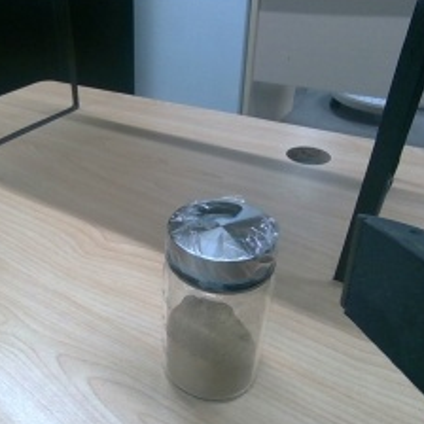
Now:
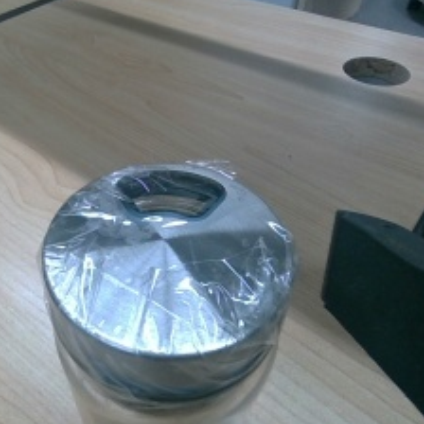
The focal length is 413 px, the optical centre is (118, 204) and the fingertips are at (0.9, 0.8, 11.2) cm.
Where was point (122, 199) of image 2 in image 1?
[198, 214]
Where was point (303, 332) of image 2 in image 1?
[285, 310]
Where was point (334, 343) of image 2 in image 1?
[310, 316]
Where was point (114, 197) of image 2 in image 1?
[194, 213]
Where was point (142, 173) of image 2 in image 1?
[204, 202]
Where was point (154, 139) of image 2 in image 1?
[166, 207]
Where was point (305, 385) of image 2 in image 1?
[293, 338]
